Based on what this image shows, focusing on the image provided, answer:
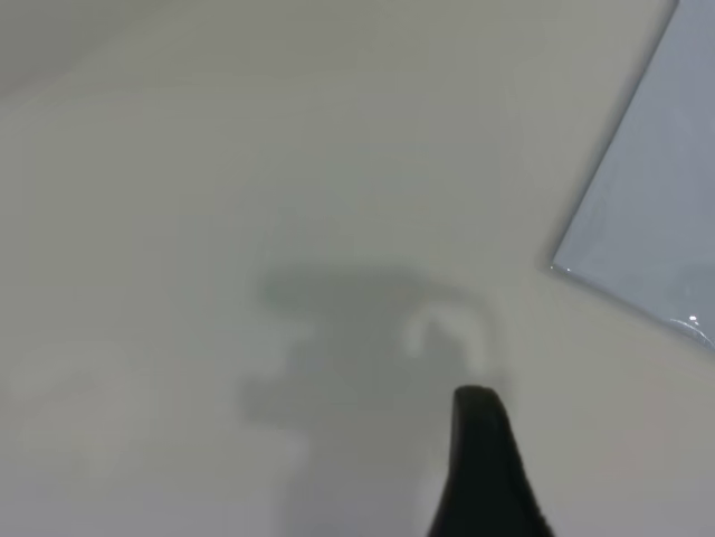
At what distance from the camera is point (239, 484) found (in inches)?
16.46

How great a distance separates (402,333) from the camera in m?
0.421

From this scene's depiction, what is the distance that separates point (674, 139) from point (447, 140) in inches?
5.40

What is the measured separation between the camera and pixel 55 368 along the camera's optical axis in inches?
16.80

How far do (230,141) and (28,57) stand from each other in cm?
14.1

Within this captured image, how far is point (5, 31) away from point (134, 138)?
0.111m

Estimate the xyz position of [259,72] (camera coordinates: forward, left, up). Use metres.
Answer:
(0.436, 0.067, 0.130)

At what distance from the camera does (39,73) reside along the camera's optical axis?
441 mm

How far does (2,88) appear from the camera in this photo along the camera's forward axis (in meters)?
0.440

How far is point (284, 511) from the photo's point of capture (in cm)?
41.6

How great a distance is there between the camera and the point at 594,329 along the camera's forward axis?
41.7 cm

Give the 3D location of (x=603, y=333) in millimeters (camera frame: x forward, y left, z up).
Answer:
(417, -144, -35)

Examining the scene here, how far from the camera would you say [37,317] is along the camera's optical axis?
1.410 ft

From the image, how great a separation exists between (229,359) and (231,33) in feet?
0.680

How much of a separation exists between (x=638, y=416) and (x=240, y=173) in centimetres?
28.5

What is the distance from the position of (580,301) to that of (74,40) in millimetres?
358

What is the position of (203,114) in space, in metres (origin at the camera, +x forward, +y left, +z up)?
(0.436, 0.102, 0.103)

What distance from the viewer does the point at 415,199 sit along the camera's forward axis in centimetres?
42.8
